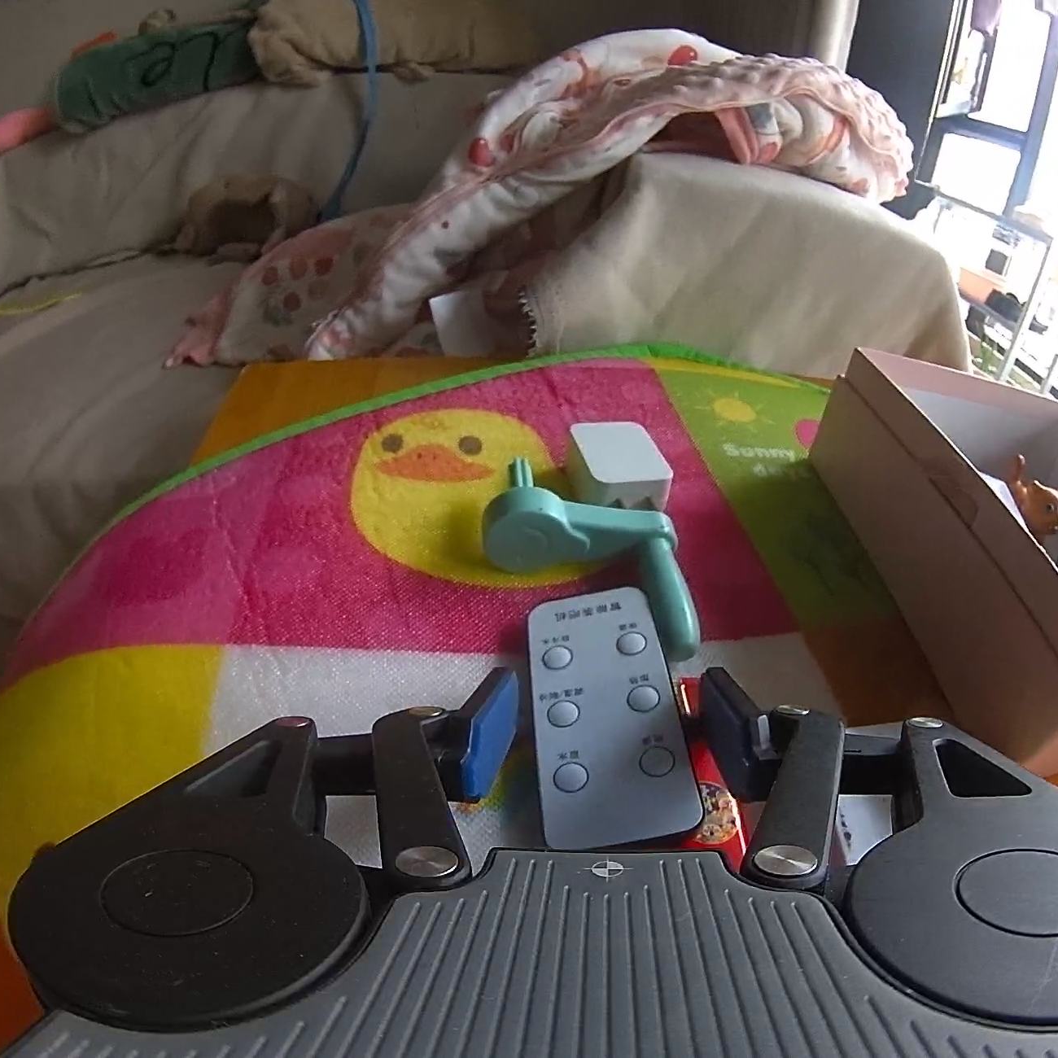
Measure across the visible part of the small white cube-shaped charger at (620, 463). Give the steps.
Physical size ≈ 4.2 cm
Edge pixels: (565, 459), (671, 468)
Size in the image = √((671 - 565)² + (468 - 459)²) = 106 px
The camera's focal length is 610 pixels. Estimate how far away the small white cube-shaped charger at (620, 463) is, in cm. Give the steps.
Distance = focal length · physical size / size in the image = 610 · 4.2 / 106 = 24.2 cm
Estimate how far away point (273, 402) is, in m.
0.285
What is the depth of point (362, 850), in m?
0.117
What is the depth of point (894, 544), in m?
0.231
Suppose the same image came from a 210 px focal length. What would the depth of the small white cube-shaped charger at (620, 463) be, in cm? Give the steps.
Distance = focal length · physical size / size in the image = 210 · 4.2 / 106 = 8.3 cm
